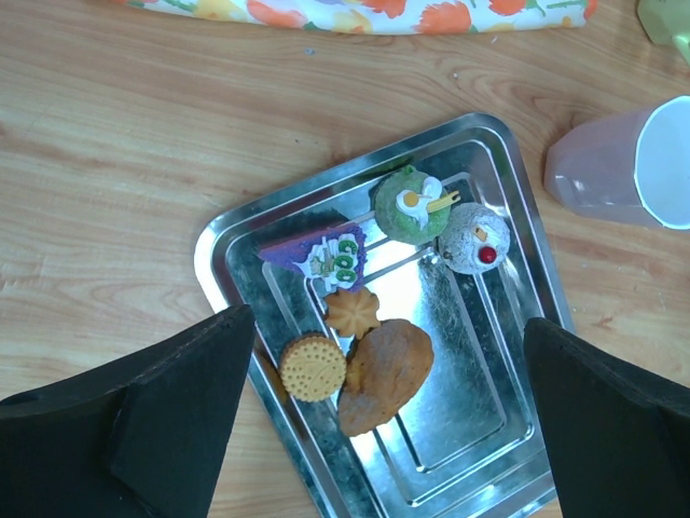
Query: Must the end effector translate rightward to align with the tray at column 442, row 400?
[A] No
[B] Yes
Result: [B] Yes
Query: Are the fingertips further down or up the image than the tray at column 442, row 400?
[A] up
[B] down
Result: [A] up
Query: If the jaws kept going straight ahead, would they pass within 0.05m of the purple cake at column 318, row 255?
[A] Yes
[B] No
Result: [B] No
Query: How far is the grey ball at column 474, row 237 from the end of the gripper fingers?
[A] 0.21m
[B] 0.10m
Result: [A] 0.21m
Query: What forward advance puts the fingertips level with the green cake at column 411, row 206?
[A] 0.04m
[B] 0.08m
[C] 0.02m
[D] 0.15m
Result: [D] 0.15m
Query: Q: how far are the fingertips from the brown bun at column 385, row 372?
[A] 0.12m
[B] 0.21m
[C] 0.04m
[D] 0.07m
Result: [B] 0.21m
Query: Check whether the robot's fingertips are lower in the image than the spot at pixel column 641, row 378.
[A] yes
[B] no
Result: [B] no
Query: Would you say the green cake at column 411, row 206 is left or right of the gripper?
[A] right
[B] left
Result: [A] right
